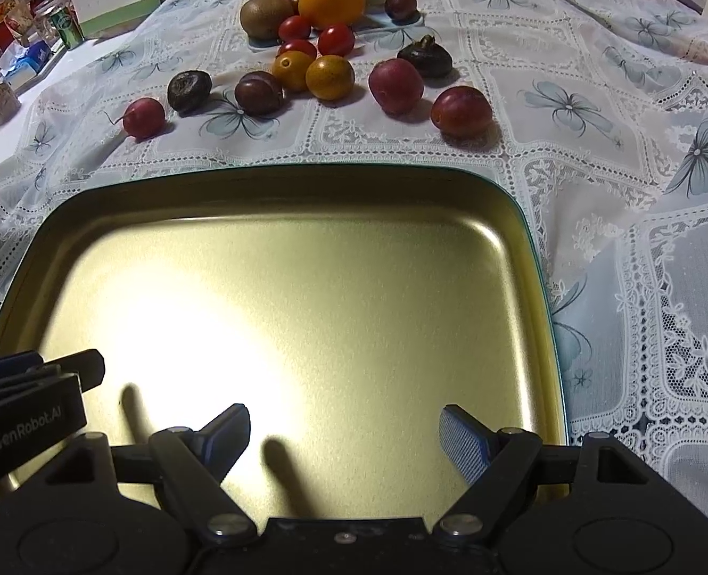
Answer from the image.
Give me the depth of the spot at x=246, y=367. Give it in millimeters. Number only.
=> 192
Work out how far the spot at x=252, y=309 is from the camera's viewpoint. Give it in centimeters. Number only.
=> 21
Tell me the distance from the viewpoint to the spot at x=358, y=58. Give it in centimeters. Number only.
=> 33
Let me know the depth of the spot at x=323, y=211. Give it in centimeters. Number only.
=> 24
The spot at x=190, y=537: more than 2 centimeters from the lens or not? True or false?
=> true
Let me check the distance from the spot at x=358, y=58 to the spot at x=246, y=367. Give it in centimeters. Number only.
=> 29
